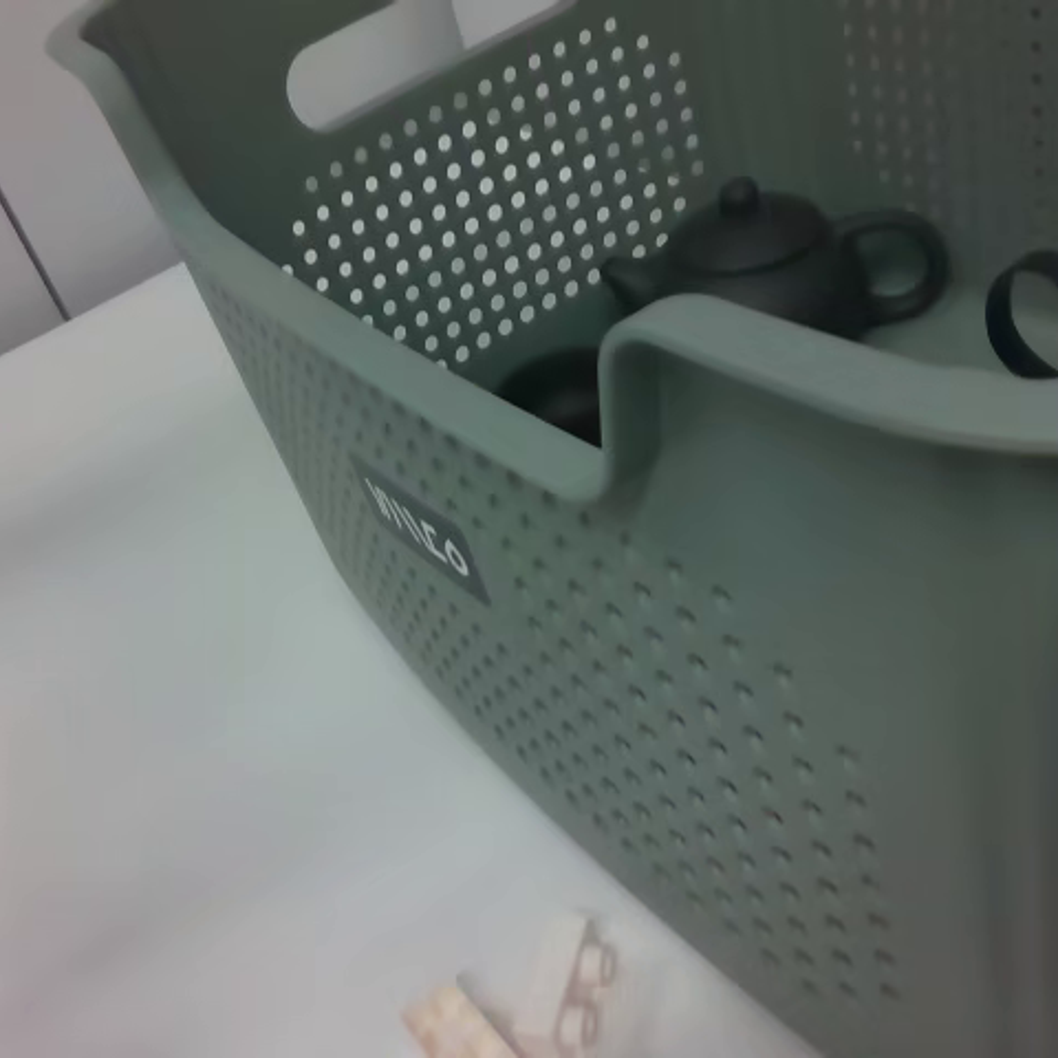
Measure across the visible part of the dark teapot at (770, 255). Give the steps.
Real span ≈ 10.1 cm
Endpoints: (668, 242), (948, 278)
Span in pixels = sqrt((948 - 668)^2 + (278 - 242)^2) = 282 px
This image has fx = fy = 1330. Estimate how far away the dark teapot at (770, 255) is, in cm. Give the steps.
Distance = focal length * real span / span in pixels = 1330 * 10.1 / 282 = 47.6 cm
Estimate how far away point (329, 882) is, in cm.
35.8
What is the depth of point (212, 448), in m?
0.558
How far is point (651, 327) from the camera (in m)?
0.152
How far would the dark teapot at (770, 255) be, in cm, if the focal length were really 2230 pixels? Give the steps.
Distance = focal length * real span / span in pixels = 2230 * 10.1 / 282 = 79.9 cm
